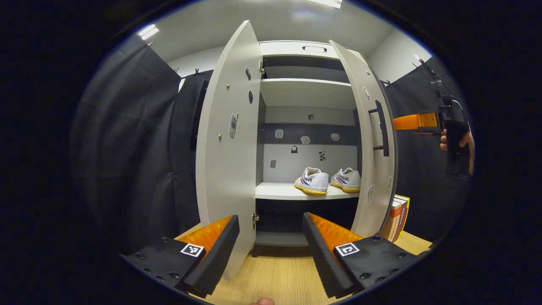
nearer item, the shoe cabinet located at (305, 91) vs the spot at pixel (293, 134)	The shoe cabinet located at (305, 91).
nearer item, the spot at pixel (313, 226) vs the spot at pixel (333, 129)	The spot at pixel (313, 226).
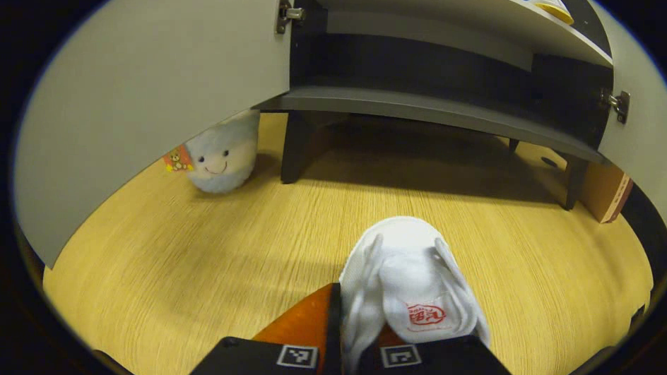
nearer item, the spot at pixel (369, 212) vs the light wooden floor located at (195, 261)	The light wooden floor located at (195, 261).
nearer item, the spot at pixel (505, 42) vs the spot at pixel (513, 118)	The spot at pixel (513, 118).
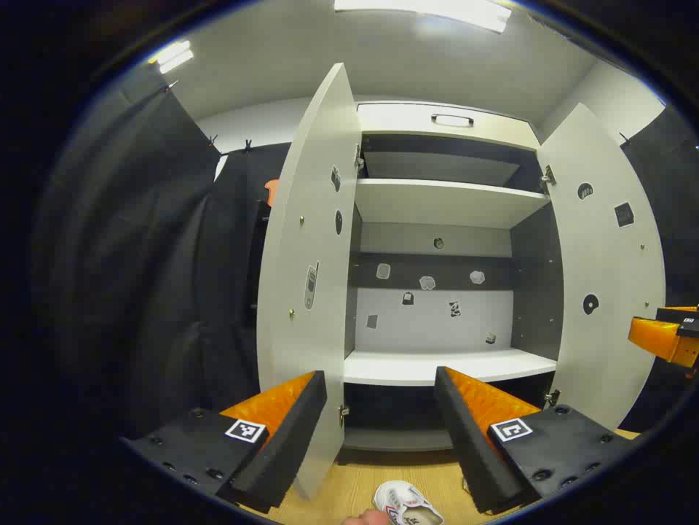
nearer item, the spot at pixel (291, 178) vs the shoe cabinet located at (439, 292)	The spot at pixel (291, 178).
nearer item, the spot at pixel (354, 410) vs the spot at pixel (367, 396)	The spot at pixel (354, 410).
